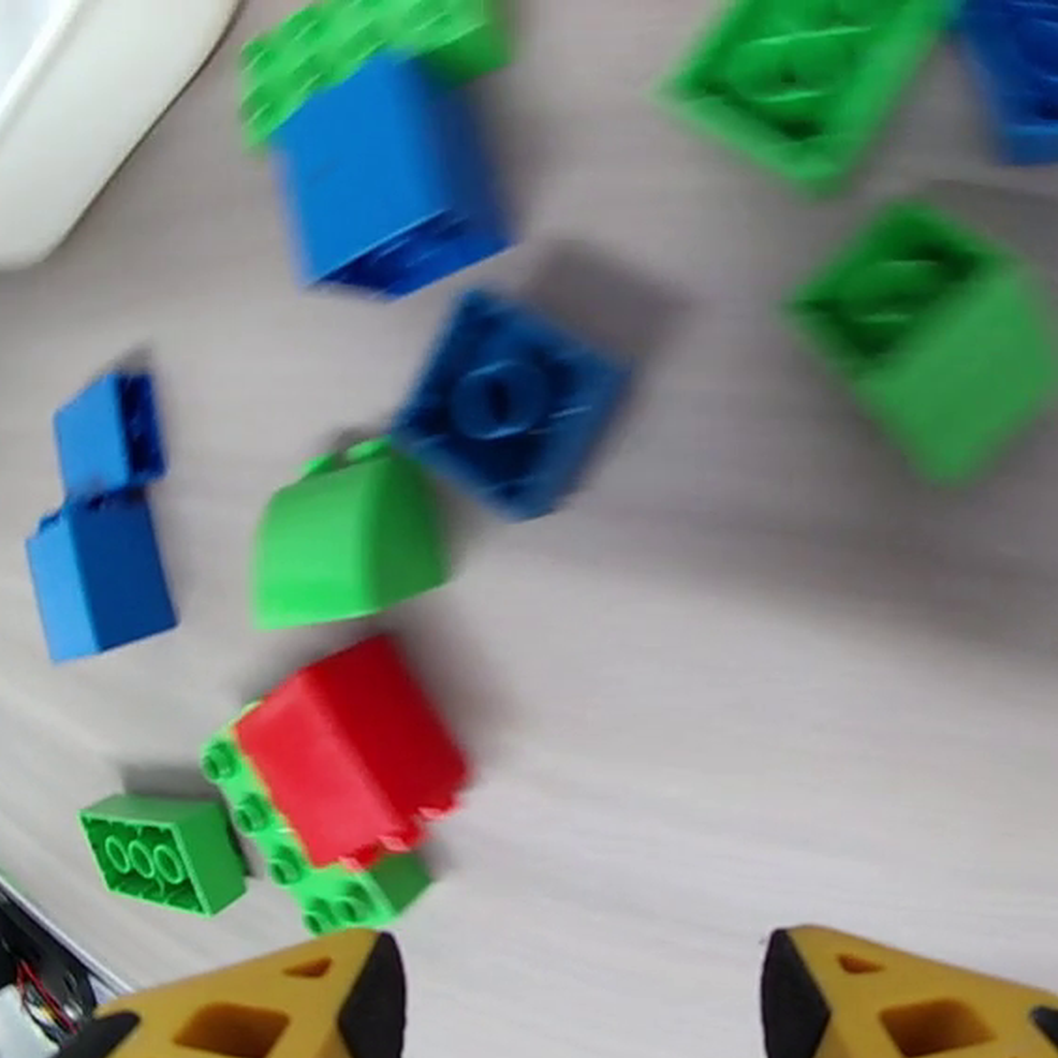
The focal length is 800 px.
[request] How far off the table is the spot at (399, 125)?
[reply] 3.0 cm.
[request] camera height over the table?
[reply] 14.4 cm.
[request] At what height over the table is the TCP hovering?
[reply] 6.9 cm.
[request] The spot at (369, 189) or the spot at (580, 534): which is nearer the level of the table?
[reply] The spot at (580, 534).
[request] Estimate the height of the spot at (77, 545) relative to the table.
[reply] 2.9 cm.
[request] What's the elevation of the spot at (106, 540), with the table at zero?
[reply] 1.8 cm.
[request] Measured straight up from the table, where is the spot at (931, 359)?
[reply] 2.8 cm.
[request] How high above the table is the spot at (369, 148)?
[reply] 3.0 cm.
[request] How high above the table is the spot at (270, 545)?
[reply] 2.8 cm.
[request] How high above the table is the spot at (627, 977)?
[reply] 0.0 cm.
